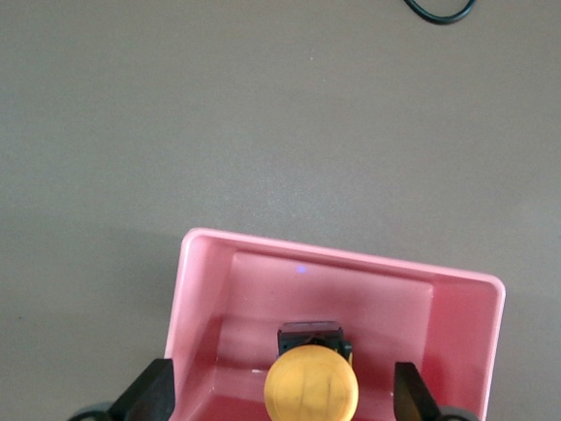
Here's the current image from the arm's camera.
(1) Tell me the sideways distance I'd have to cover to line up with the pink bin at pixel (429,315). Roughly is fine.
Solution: About 8 cm to the right.
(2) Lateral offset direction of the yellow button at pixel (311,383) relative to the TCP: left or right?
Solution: That's right.
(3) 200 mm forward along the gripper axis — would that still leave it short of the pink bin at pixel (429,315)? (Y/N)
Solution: N
